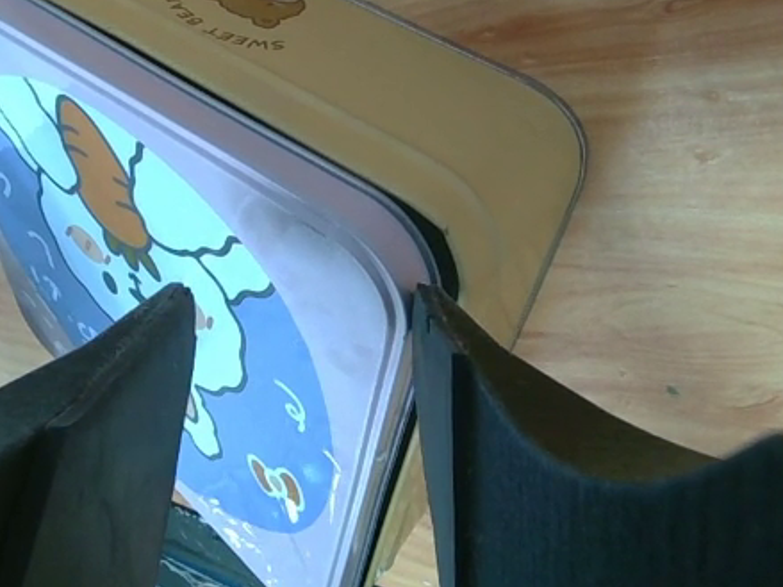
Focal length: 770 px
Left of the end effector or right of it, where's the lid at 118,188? left
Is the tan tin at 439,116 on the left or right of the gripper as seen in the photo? right
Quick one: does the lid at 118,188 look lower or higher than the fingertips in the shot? higher
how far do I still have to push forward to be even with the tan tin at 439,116 approx. 4.4 centimeters
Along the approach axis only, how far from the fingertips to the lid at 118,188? approx. 4.6 centimeters
